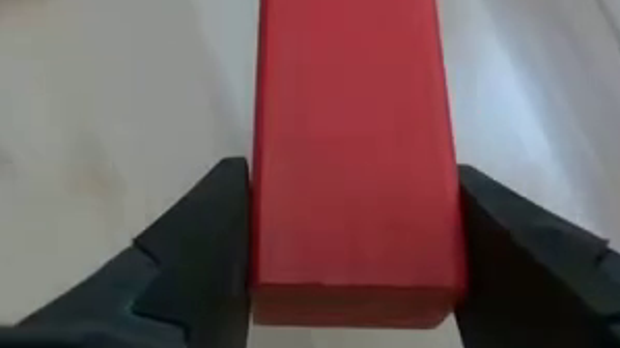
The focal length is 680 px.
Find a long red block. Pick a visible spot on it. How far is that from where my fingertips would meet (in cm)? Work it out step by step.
Where the fingertips would meet: pixel (351, 193), depth ≈ 10.9 cm
Long red block: pixel (353, 123), depth ≈ 9.8 cm
Forward = object depth - fingertip depth = 9.8 - 10.9 = -1.1 cm
Right of the fingertips ≈ -0.1 cm
Down from the fingertips ≈ -1.2 cm
Total distance = √(forward² + right² + down²) = √((-1.1)² + (-0.1)² + (-1.2)²) = 1.6 cm
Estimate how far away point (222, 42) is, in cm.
21.7
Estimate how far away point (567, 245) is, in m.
0.076
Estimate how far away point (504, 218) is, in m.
0.083
